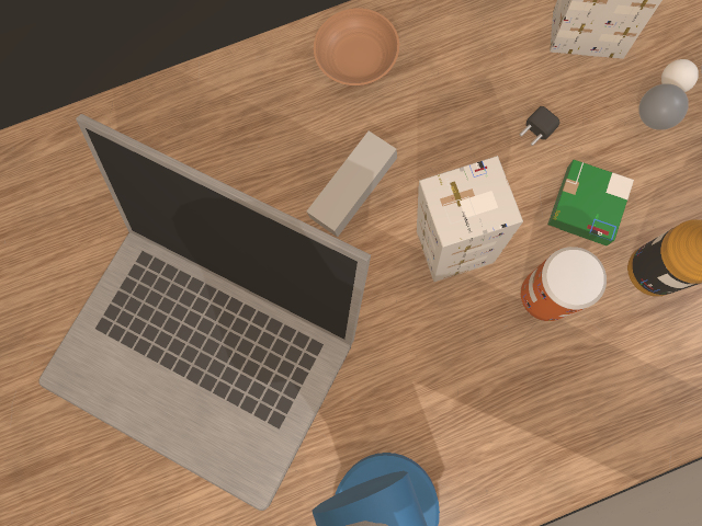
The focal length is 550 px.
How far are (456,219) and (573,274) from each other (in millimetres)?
145

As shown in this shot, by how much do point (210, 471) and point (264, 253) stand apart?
0.27 meters

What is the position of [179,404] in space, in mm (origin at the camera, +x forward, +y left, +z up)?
(679, 204, -170)

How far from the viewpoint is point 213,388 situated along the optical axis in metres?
0.68

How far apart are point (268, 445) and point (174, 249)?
265mm

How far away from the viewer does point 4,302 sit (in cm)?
74.3

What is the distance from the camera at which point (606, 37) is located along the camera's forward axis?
691 mm

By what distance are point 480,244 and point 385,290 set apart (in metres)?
0.17

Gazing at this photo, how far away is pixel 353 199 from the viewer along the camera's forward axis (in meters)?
0.69

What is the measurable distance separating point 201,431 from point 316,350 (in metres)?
0.17

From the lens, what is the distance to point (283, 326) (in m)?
0.69

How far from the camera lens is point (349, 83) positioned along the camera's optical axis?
2.393 feet

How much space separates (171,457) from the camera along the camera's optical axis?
66.7cm

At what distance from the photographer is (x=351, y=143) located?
0.74 m

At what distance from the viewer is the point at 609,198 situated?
66.0 cm

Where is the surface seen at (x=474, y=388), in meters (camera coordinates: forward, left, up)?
(0.658, -0.149, -0.151)

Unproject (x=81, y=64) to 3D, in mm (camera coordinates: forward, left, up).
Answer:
(1866, 871, 647)

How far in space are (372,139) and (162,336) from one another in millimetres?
358
